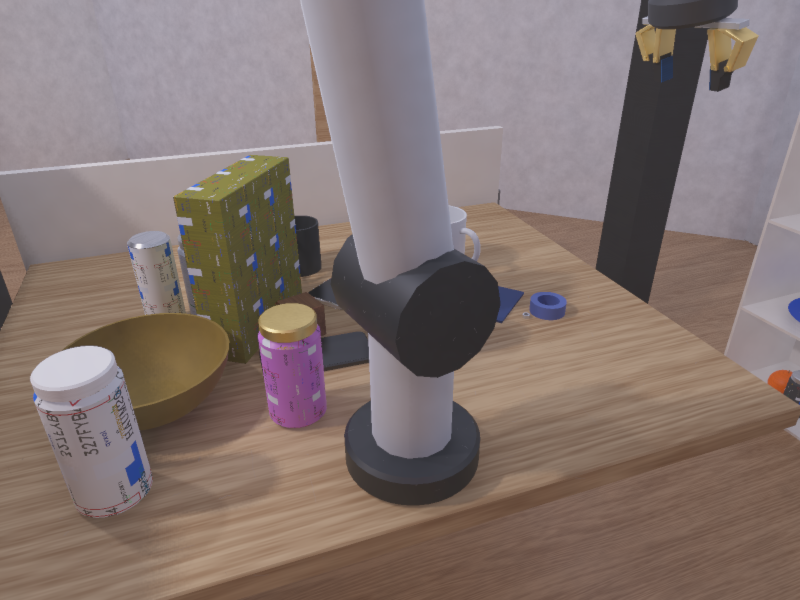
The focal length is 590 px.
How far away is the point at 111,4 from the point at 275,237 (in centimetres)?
352.2

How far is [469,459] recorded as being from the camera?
1.812 feet

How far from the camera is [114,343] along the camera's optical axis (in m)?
0.712

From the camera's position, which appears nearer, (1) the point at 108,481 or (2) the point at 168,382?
(1) the point at 108,481

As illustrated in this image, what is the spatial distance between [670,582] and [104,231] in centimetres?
127.6

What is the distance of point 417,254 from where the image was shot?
0.446 metres

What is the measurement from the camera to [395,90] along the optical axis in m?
0.379

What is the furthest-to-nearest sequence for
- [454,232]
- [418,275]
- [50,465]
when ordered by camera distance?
1. [454,232]
2. [50,465]
3. [418,275]

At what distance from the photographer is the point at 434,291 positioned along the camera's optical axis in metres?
0.446

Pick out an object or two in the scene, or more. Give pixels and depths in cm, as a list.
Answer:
- bowl (164, 362): 72.8 cm
- box (240, 246): 69.9 cm

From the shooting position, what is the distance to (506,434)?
0.630 metres

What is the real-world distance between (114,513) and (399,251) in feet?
1.170

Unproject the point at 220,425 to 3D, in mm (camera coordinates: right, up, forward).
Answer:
(-198, -138, 646)

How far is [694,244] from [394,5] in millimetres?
2650

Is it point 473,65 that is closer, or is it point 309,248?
point 309,248

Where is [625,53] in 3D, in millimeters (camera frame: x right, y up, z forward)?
(976, 1066, 2534)

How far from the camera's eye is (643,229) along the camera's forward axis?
5.959 ft

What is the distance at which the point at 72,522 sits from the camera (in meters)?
0.532
